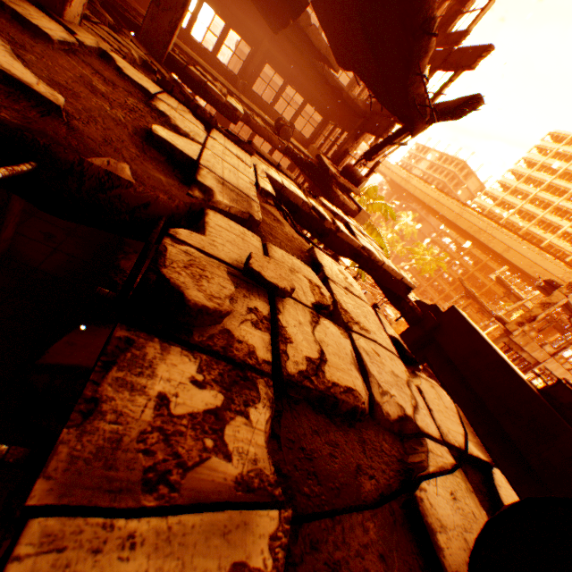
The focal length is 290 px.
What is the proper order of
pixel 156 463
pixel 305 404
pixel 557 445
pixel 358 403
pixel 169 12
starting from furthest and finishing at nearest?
1. pixel 169 12
2. pixel 557 445
3. pixel 358 403
4. pixel 305 404
5. pixel 156 463

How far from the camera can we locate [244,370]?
0.94 meters

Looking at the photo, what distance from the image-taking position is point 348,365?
1.38 meters

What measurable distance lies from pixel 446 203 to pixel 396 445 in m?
62.3

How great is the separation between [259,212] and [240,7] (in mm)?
15421

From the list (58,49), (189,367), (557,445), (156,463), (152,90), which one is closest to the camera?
(156,463)

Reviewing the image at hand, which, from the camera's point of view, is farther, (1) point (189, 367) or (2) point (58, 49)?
(2) point (58, 49)

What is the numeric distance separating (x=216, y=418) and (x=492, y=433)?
5367 millimetres

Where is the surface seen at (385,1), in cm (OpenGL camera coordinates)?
(139, 396, -398)

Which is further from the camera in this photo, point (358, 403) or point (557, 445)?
point (557, 445)

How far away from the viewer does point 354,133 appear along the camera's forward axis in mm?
12703

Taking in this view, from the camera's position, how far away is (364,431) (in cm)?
122

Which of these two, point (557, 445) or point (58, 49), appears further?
point (557, 445)

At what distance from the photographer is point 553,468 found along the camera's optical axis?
3686mm

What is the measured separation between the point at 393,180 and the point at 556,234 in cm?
3265

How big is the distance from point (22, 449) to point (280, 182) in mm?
3753

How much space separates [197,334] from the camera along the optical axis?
3.02ft

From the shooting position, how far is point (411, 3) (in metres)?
3.59

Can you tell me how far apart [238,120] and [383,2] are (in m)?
4.48

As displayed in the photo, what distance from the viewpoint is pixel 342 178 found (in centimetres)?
959

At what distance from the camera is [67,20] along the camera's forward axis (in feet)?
8.34

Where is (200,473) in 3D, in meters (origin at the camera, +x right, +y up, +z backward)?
(-0.19, -0.41, -0.63)

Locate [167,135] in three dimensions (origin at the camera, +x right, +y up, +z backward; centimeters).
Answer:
(-85, 108, -206)
